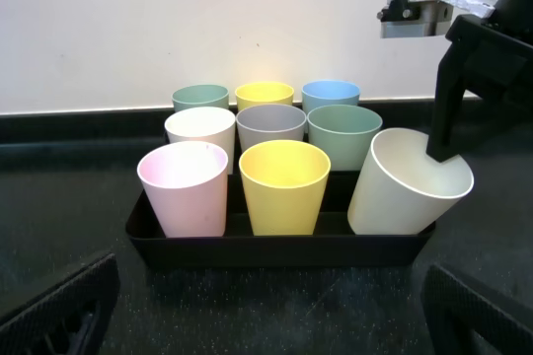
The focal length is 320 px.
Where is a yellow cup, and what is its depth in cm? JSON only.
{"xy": [285, 166], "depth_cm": 30.4}
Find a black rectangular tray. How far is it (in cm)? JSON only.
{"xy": [334, 248], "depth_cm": 27.1}
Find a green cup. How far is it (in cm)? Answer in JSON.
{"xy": [344, 124], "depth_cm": 40.3}
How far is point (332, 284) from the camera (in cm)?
26.9
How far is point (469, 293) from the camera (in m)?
0.08
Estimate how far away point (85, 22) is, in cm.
44.8
